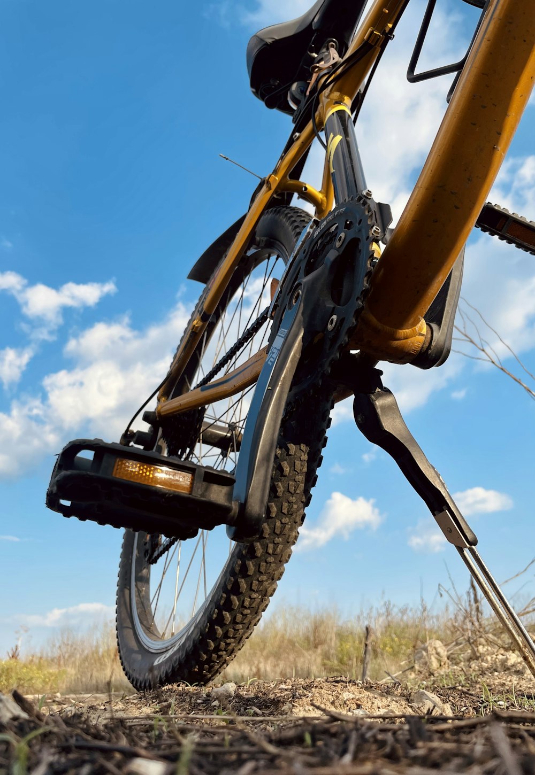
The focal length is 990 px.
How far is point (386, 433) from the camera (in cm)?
62.7
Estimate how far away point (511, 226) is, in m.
0.654
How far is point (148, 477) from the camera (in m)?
0.573
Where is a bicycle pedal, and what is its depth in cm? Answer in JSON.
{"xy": [138, 490], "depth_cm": 57.3}
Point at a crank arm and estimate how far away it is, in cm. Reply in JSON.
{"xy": [266, 426], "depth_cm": 60.2}
